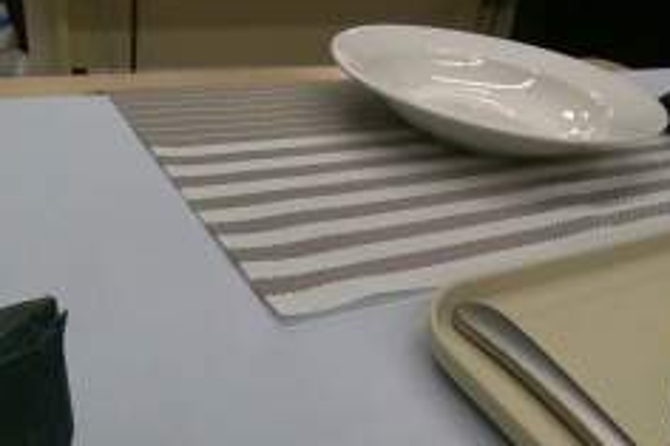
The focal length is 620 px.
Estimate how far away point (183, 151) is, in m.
0.323
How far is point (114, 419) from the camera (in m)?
0.177
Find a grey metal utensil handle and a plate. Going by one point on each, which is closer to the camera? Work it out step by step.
Grey metal utensil handle: at (484, 325), depth ≈ 22.1 cm
Plate: at (509, 100), depth ≈ 44.4 cm
Compare the depths: 22.1 < 44.4
Closer to the camera: grey metal utensil handle
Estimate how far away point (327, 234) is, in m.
0.274
